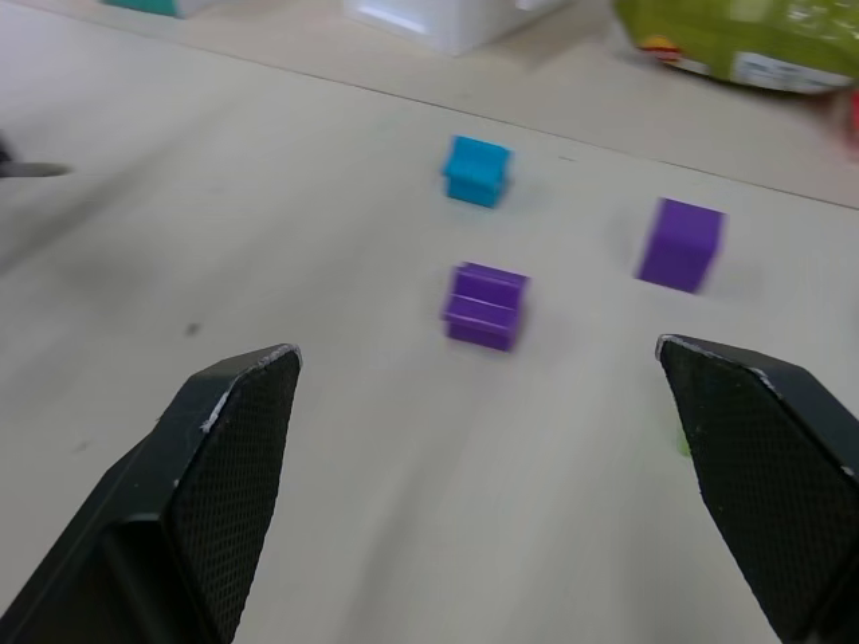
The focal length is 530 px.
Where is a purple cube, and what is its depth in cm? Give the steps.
Position in the image: (687, 231)
Opposite edges: (670, 286), (695, 207)
Span in the image = √((695 - 670)² + (286 - 207)²) = 83 px
True span ≈ 3.6 cm
Depth = focal length · true span / span in the image = 530 · 3.6 / 83 = 23.0 cm
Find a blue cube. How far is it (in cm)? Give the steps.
Position in the image: (475, 171)
Opposite edges: (468, 202), (484, 142)
Span in the image = √((484 - 468)² + (202 - 142)²) = 62 px
True span ≈ 3.2 cm
Depth = focal length · true span / span in the image = 530 · 3.2 / 62 = 27.4 cm
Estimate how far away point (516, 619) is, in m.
0.147
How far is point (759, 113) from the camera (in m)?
0.345
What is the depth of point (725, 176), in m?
0.295
